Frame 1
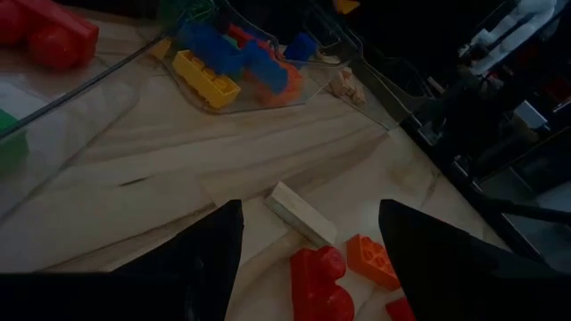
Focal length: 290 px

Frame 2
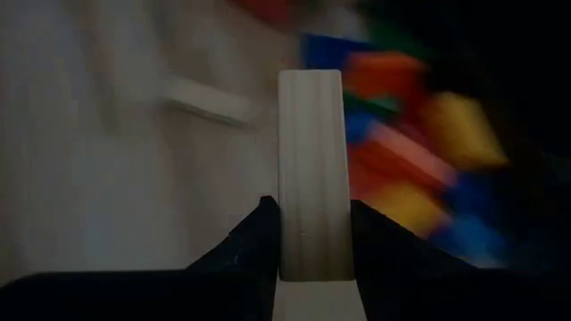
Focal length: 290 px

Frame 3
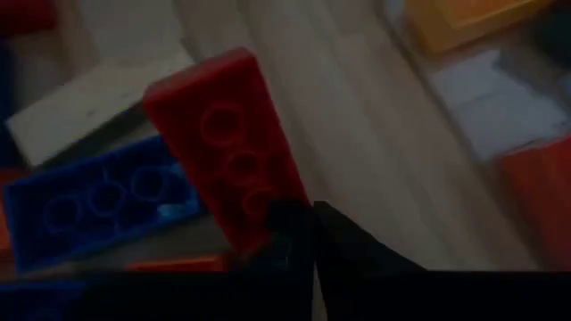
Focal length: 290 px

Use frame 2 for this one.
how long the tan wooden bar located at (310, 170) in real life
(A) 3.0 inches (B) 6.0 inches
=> (A) 3.0 inches
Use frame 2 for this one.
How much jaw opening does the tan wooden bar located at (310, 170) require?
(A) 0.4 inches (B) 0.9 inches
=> (B) 0.9 inches
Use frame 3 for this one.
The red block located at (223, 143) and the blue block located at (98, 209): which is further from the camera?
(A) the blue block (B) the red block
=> (A) the blue block
